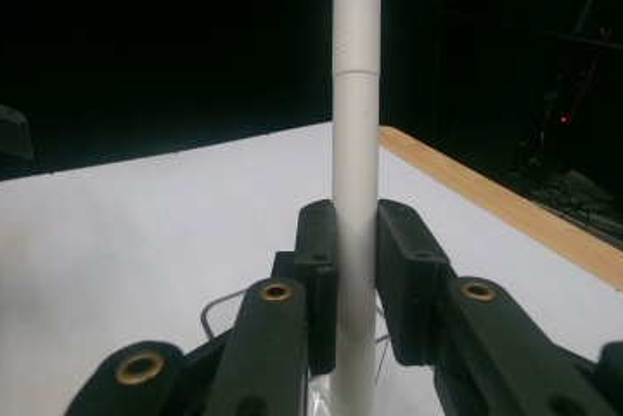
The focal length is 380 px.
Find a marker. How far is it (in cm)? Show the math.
Location: (355, 174)
Edges: (334, 207), (376, 208)
Span in pixels = sqrt((376 - 334)^2 + (208 - 207)^2) = 42 px
True span: about 1.1 cm
Depth = focal length * true span / span in pixels = 380 * 1.1 / 42 = 10.0 cm
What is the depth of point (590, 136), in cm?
169.4
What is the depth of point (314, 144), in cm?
51.4
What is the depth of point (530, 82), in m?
1.419
